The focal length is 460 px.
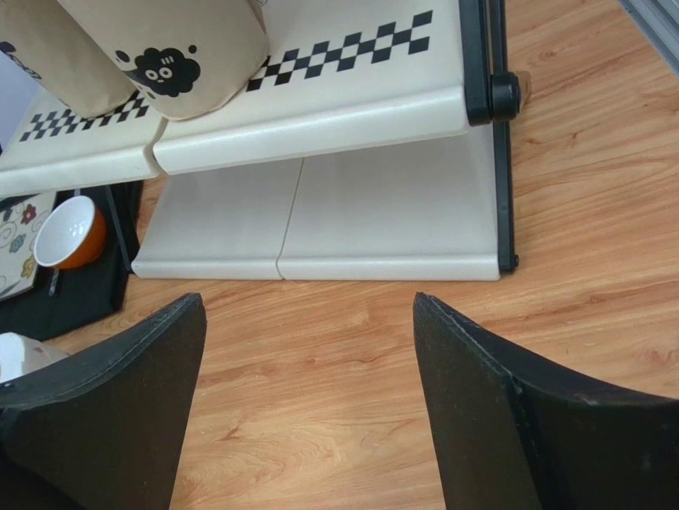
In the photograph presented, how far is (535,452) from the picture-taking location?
68 millimetres

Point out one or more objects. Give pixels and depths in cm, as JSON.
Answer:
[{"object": "small bowl", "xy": [69, 231], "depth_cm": 65.7}]

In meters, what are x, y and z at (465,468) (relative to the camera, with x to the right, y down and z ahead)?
(0.027, 0.046, 0.100)

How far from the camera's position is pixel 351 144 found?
281 millimetres

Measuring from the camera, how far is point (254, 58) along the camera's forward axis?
1.067 feet

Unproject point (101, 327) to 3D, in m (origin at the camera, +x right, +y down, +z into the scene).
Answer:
(-0.327, 0.100, 0.601)

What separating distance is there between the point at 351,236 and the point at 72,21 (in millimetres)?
311

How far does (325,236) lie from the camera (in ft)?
1.631

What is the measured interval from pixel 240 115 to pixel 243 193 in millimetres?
271

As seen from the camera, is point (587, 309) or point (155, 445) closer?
point (155, 445)

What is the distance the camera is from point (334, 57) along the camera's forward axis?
12.14 inches

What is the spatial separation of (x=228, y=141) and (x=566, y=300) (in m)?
0.309

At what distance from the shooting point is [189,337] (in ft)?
0.427

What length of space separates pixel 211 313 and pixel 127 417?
468 mm

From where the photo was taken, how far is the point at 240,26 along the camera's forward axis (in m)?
0.310

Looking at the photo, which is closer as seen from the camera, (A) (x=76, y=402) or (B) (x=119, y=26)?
(A) (x=76, y=402)

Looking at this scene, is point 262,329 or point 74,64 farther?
point 262,329

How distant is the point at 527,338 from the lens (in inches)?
15.76
